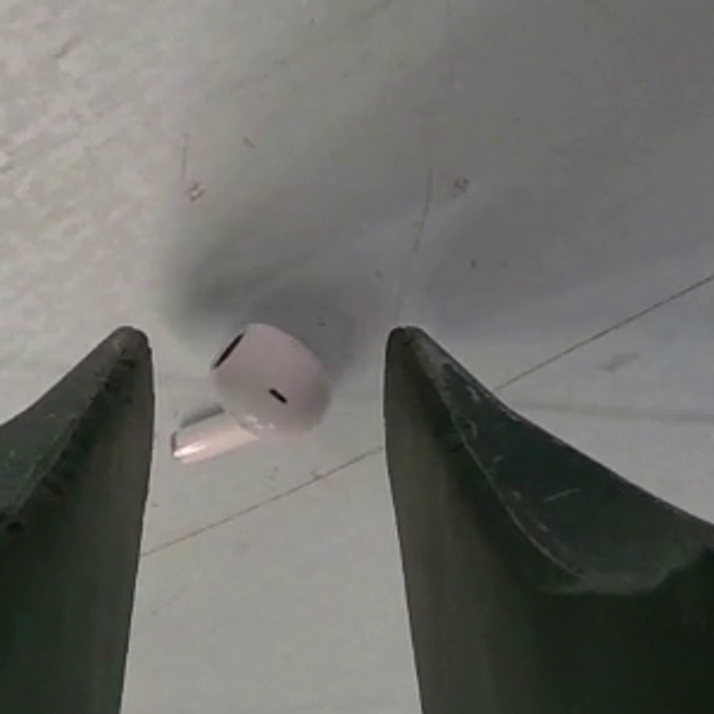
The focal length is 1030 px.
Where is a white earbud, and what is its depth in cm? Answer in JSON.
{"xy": [270, 377], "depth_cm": 15.1}
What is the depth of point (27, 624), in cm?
7.8
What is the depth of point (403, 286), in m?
0.151
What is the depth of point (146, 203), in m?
0.148
